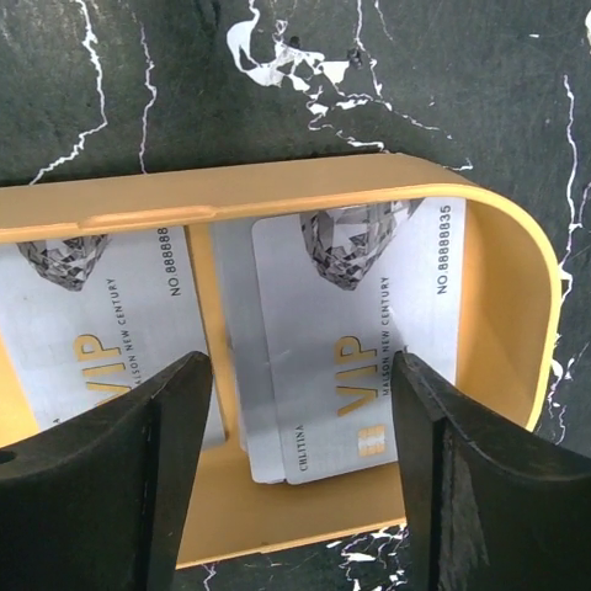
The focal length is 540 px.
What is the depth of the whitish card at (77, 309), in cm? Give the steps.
Real size ~ 5.5 cm
Edge pixels: (3, 340), (189, 265)
Size in the image = sqrt((189 - 3)**2 + (340 - 265)**2) = 201 px
Depth = focal length * real size / size in the image = 540 * 5.5 / 201 = 14.8 cm
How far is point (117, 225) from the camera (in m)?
0.101
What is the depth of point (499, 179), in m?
0.163
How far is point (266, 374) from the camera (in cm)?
14.2
